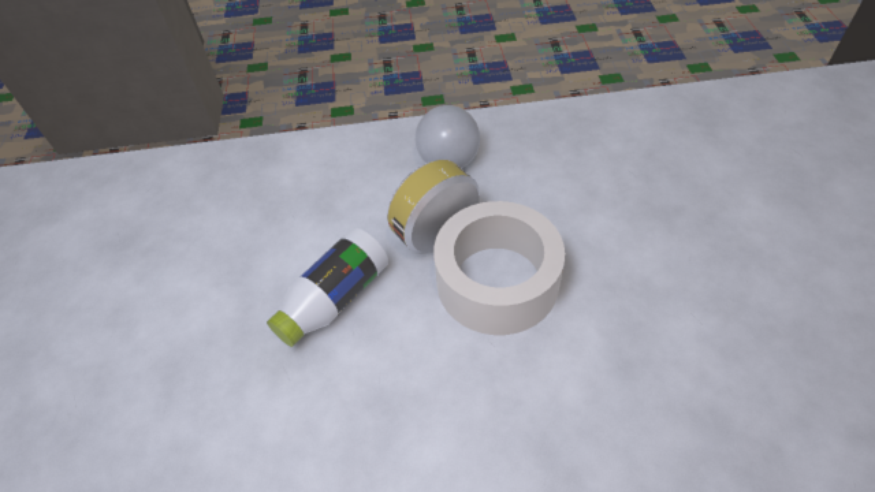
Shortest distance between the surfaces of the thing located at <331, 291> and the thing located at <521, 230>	43 millimetres
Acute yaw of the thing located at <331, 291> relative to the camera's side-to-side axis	52 degrees
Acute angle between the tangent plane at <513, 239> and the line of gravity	0 degrees
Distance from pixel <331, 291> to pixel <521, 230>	174 millimetres
